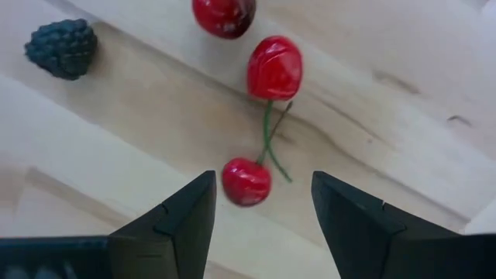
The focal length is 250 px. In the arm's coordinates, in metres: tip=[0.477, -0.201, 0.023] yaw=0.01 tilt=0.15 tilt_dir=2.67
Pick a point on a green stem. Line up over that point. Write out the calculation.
Green stem: at (266, 133)
Going straight down, the gripper lands at: (272, 172)
Error right in the picture ~ -0.004 m
Error up in the picture ~ 0.015 m
Picture right, in the arm's axes = (cos(yaw), sin(yaw)) = (cos(0.01), sin(0.01)) = (1.000, 0.010)
Picture up, in the arm's axes = (-sin(yaw), cos(yaw)) = (-0.010, 1.000)
Move = error right * picture right + error up * picture up = -0.004 * (1.000, 0.010) + 0.015 * (-0.010, 1.000) = (-0.004, 0.015) m
Target = tip + move = (0.477, -0.201) + (-0.004, 0.015) = (0.473, -0.186) m
Length of the move = sqrt((-0.004)**2 + 0.015**2) = 0.016 m
Lined up before the move (within 0.02 m)? 0.016 < 0.02, so yes
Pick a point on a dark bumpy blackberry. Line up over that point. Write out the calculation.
Dark bumpy blackberry: at (63, 47)
Going straight down, the gripper lands at: (272, 172)
Error right in the picture ~ -0.085 m
Error up in the picture ~ 0.055 m
Picture right, in the arm's axes = (cos(yaw), sin(yaw)) = (cos(0.01), sin(0.01)) = (1.000, 0.010)
Picture up, in the arm's axes = (-sin(yaw), cos(yaw)) = (-0.010, 1.000)
Move = error right * picture right + error up * picture up = -0.085 * (1.000, 0.010) + 0.055 * (-0.010, 1.000) = (-0.086, 0.054) m
Target = tip + move = (0.477, -0.201) + (-0.086, 0.054) = (0.391, -0.147) m
Length of the move = sqrt((-0.086)**2 + 0.054**2) = 0.102 m
Lined up before the move (within 0.02 m)? 0.102 >= 0.02, so no
